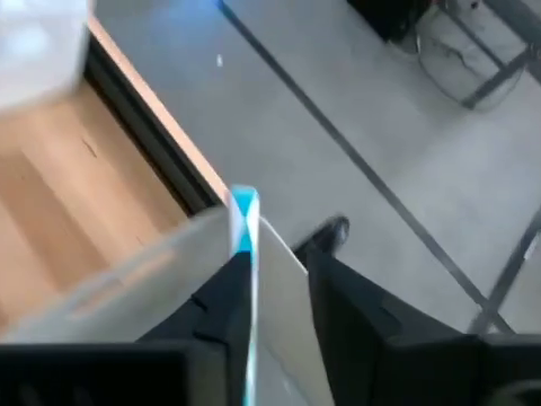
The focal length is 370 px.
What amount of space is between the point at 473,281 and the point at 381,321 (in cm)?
195.4

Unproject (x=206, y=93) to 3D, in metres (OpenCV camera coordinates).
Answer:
(-0.286, -0.490, 1.613)

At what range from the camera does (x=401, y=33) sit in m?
2.549

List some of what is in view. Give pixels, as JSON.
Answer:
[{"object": "light blue strip", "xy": [244, 208]}]

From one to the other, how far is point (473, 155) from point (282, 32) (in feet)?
4.538

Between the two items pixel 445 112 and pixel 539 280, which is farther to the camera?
pixel 445 112

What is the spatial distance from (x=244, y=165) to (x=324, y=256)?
1418 millimetres

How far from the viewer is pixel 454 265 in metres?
1.745

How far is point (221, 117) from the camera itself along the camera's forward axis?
1.574m

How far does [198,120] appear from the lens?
59.79 inches

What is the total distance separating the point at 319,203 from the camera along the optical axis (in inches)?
61.85

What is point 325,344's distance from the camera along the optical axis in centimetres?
8.8

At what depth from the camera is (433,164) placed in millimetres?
2075

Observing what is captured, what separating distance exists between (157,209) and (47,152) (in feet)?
0.277

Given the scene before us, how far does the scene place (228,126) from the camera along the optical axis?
61.58 inches

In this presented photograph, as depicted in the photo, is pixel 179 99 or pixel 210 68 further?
pixel 210 68

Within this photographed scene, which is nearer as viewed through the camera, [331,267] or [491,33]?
[331,267]

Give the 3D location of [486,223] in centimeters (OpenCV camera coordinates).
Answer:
(115.4, 11.2, 201.6)
